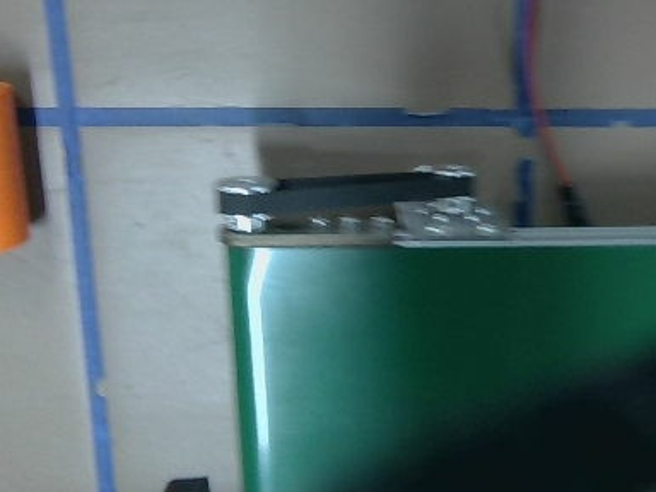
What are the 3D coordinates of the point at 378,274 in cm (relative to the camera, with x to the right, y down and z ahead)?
(2.3, 1.3, 36.7)

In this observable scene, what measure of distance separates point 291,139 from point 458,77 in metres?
0.094

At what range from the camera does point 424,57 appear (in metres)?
0.407

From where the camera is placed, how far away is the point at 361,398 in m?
0.386

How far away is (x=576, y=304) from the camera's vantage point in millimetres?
369

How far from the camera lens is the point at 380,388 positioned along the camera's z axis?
1.261 ft

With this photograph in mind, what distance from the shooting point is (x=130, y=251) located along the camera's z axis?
1.459 feet

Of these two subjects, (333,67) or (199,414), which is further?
(199,414)

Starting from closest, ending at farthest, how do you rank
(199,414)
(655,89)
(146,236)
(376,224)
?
(376,224)
(655,89)
(146,236)
(199,414)

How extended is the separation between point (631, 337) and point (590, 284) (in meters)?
0.035

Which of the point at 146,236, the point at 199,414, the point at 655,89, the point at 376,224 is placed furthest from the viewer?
the point at 199,414

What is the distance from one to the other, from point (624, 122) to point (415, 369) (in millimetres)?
175

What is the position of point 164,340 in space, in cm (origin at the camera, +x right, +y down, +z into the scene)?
(-9.2, 5.3, 45.9)

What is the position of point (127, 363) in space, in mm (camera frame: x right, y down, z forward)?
(-113, 66, 464)

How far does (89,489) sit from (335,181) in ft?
0.827

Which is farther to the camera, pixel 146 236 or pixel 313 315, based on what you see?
pixel 146 236

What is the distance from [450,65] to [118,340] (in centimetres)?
24.0

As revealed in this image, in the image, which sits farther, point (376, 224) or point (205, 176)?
point (205, 176)

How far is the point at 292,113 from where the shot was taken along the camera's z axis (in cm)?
41.8

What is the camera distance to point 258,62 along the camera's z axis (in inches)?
16.18

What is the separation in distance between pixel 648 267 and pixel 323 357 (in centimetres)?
15.9

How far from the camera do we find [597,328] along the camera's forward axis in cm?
37.3

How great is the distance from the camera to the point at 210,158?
427 mm
